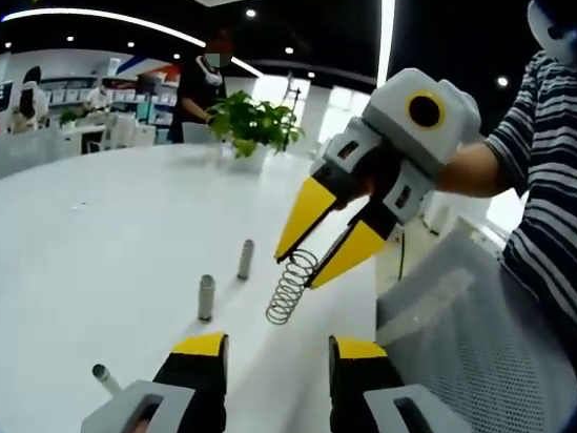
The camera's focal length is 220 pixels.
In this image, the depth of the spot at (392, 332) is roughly 270 mm.
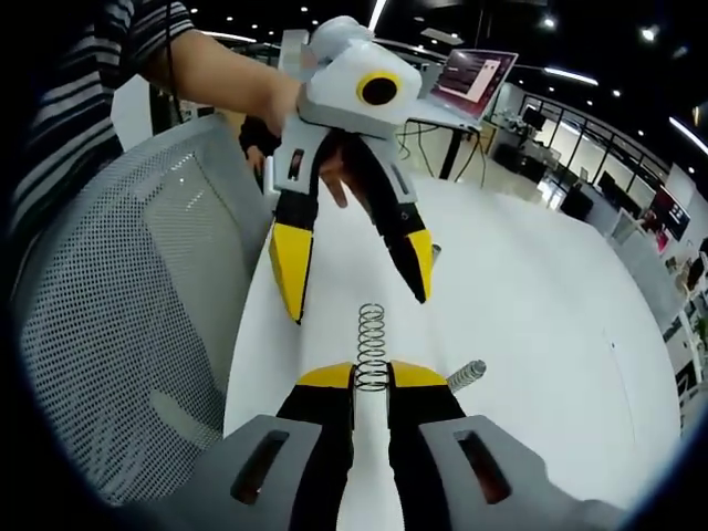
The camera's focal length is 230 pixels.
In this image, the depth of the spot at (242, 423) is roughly 135 mm.
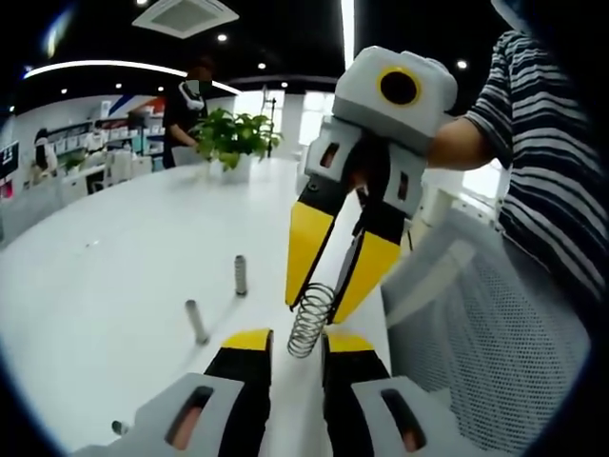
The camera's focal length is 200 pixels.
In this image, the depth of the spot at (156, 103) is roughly 3102 mm.
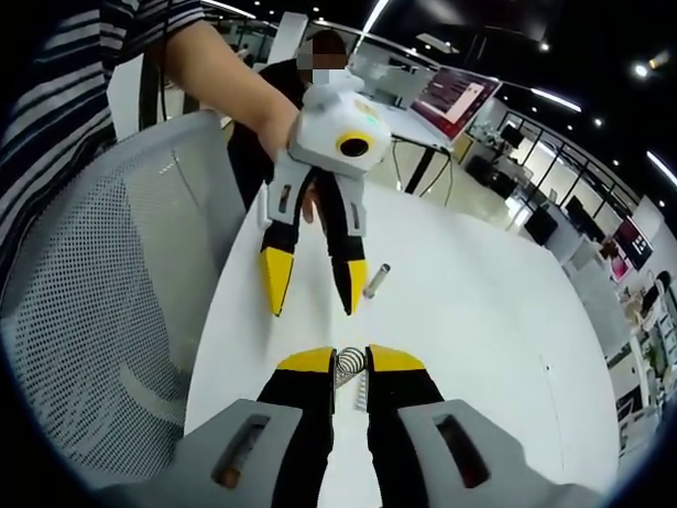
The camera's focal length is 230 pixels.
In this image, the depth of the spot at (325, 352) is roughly 103 mm.
